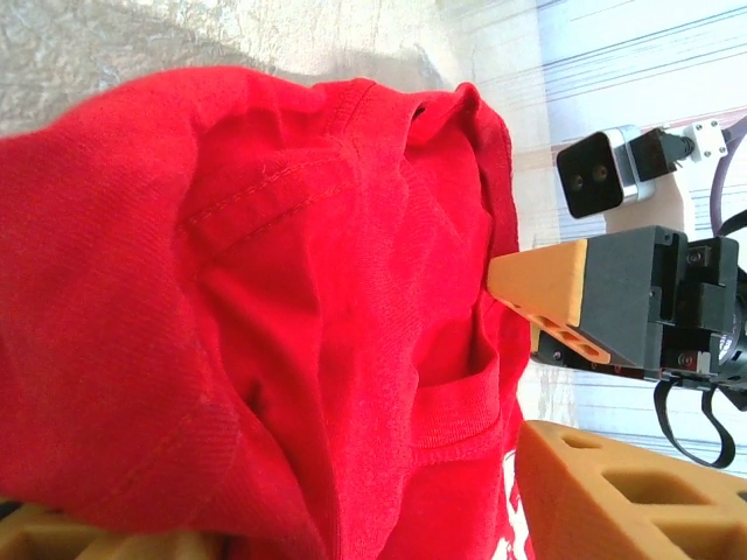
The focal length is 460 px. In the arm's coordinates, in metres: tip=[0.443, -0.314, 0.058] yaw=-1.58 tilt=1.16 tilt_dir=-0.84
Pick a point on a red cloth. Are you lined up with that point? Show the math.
Red cloth: at (260, 349)
Spot straight below the gripper: (338, 439)
Offset right in the picture ~ -0.020 m
Offset up in the picture ~ 0.019 m
Picture right, in the arm's axes = (cos(yaw), sin(yaw)) = (cos(-1.58), sin(-1.58)) = (-0.009, -1.000)
Picture up, in the arm's axes = (-sin(yaw), cos(yaw)) = (1.000, -0.009)
Move = offset right * picture right + offset up * picture up = -0.020 * (-0.009, -1.000) + 0.019 * (1.000, -0.009) = (0.019, 0.020) m
Goal = tip + move = (0.443, -0.314) + (0.019, 0.020) = (0.462, -0.294) m
Distance to move = sqrt(0.019**2 + 0.020**2) = 0.028 m
Lined up (within 0.02 m)? 0.028 >= 0.02, so no
